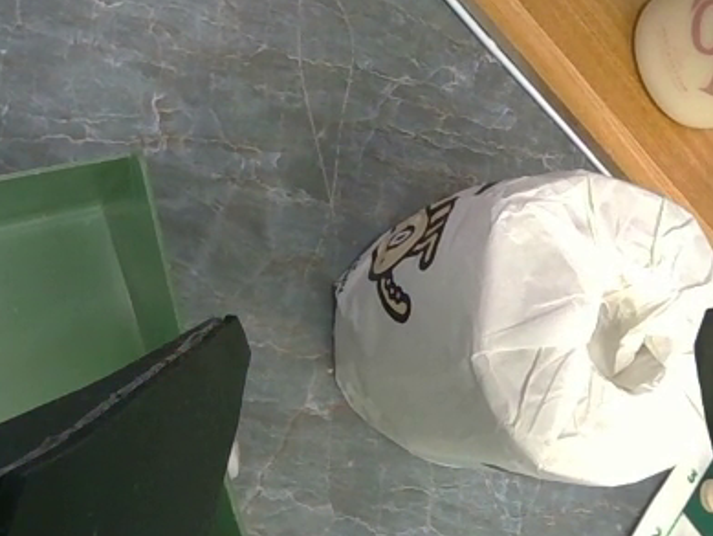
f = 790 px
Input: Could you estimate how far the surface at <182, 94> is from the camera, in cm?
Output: Maybe 30.6 centimetres.
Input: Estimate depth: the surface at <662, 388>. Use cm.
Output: That's 24.1 centimetres.
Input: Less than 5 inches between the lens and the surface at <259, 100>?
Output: Nope.
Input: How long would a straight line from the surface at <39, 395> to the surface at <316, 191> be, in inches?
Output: approx 4.8 inches
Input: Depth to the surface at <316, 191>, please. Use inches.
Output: That's 12.7 inches.
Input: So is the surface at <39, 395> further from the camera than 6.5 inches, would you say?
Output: Yep.
